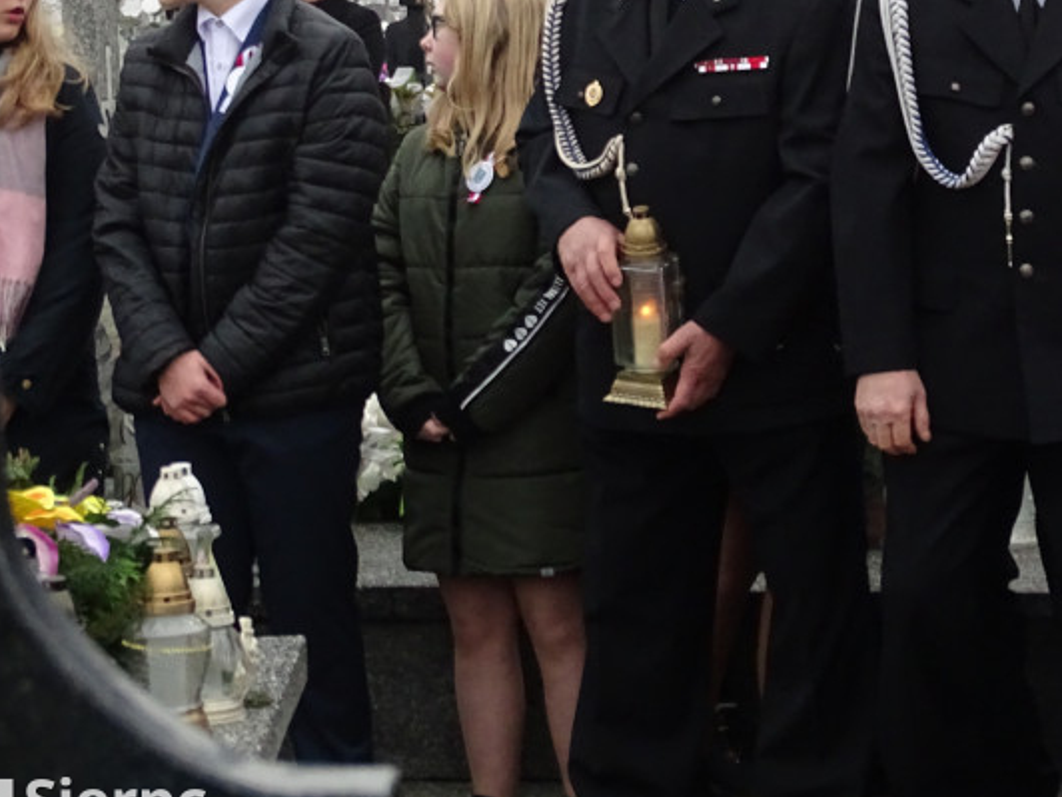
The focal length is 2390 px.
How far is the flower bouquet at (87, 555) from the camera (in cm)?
377.9
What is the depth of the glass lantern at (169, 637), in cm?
377.0
